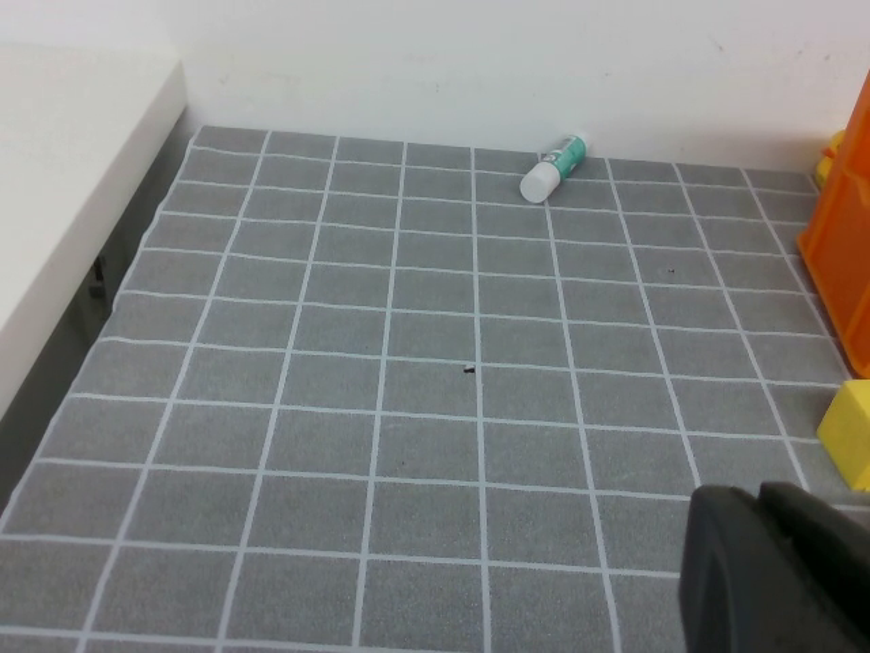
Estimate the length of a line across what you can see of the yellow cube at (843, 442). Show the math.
True span ≈ 4.1 cm
Opposite edges: (843, 384), (843, 476)
Apparent span = 476 - 384 = 92 px
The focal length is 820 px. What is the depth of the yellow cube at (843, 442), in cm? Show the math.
Depth = focal length · true span / apparent span = 820 · 4.1 / 92 = 36.5 cm
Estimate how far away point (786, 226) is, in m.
0.526
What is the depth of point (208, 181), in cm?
50.1
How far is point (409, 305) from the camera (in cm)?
43.1
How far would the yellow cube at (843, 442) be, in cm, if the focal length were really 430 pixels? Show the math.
Depth = focal length · true span / apparent span = 430 · 4.1 / 92 = 19.2 cm
